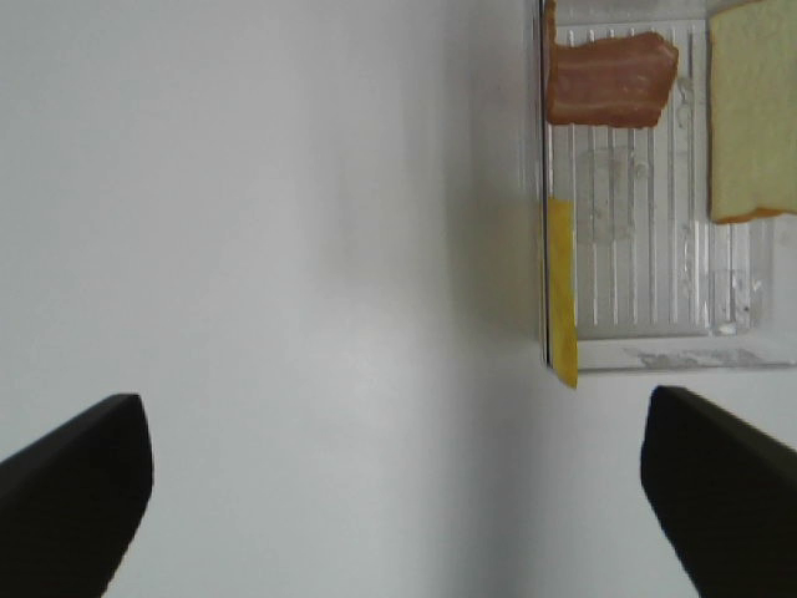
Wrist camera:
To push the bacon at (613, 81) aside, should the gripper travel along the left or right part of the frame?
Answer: right
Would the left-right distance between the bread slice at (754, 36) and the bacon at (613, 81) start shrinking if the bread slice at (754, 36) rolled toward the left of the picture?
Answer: yes
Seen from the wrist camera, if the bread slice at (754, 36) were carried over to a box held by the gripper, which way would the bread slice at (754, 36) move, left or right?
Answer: left
